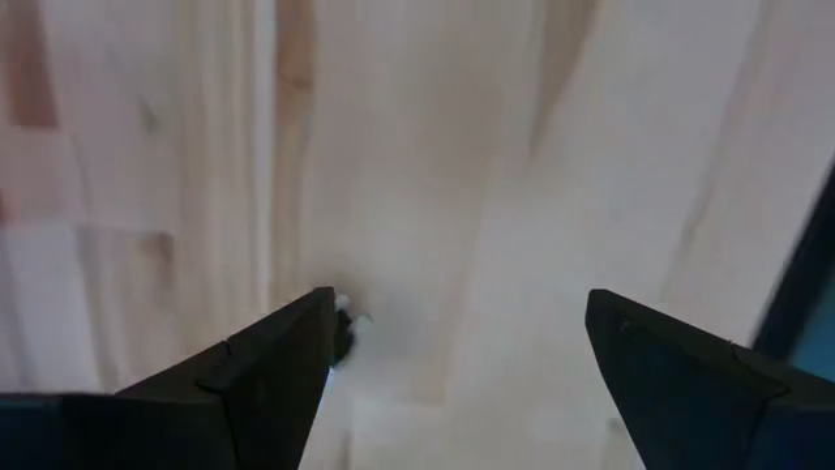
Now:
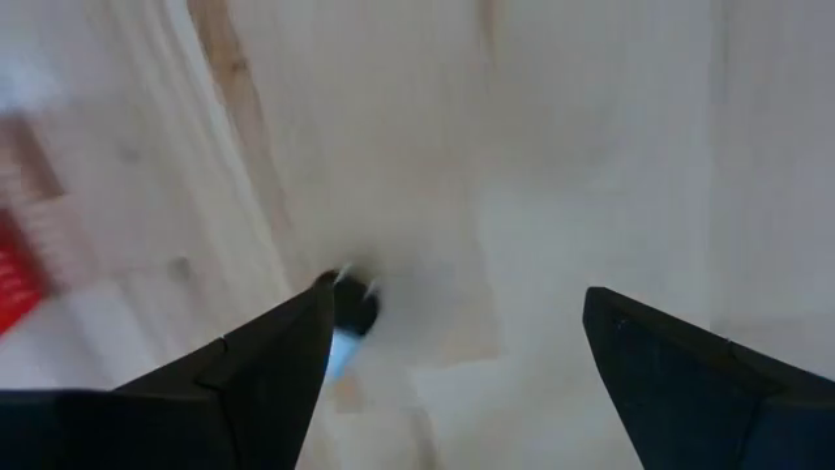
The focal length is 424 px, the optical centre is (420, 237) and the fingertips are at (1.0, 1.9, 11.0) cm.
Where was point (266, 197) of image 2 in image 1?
[281, 209]
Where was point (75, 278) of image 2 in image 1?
[22, 210]
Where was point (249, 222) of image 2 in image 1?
[254, 226]
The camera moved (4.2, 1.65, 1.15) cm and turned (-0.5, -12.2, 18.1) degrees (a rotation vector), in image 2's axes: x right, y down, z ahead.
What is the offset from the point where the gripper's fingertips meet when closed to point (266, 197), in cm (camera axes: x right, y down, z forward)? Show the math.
Same point in image 1: (281, 209)
Lens distortion: small
With the camera's turn undone = (281, 209) rotated by (0.5, 12.2, -18.1) degrees = (372, 235)
Parallax in x = 372 - 266 = 106 px
Pixels from centre = 372 - 420 = -48 px
Depth = (focal length * move right - pixels from centre * move ahead) / parallax = (424 * 4.2 - (-48) * 1.15) / 106 = (1780.8 - (-55.2)) / 106 = 1836 / 106 = 17.3 cm
Right of the camera = (x - centre x) * depth / focal length = (266 - 420) * 17.3 / 424 = -6.3 cm
Down from the camera = (y - centre y) * depth / focal length = (197 - 237) * 17.3 / 424 = -1.6 cm
Offset = (right, down, depth) - fingertips = (-6.3, -1.6, 17.3) - (1.0, 1.9, 11.0) = (-7.3, -3.5, 6.3) cm
Is that point where the fingertips would close? no
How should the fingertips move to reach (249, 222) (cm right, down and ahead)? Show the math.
Same point in image 1: (254, 226)
Lens distortion: small
With the camera's turn undone = (254, 226) rotated by (0.5, 12.2, -18.1) degrees = (354, 259)
Parallax in x = 354 - 249 = 105 px
Pixels from centre = 354 - 420 = -66 px
Depth = (focal length * move right - pixels from centre * move ahead) / parallax = (424 * 4.2 - (-66) * 1.15) / 105 = (1780.8 - (-75.9)) / 105 = 1856.7 / 105 = 17.7 cm
Right of the camera = (x - centre x) * depth / focal length = (249 - 420) * 17.7 / 424 = -7.1 cm
Down from the camera = (y - centre y) * depth / focal length = (222 - 237) * 17.7 / 424 = -0.6 cm
Offset = (right, down, depth) - fingertips = (-7.1, -0.6, 17.7) - (1.0, 1.9, 11.0) = (-8.1, -2.5, 6.7) cm
Is that point where the fingertips would close? no
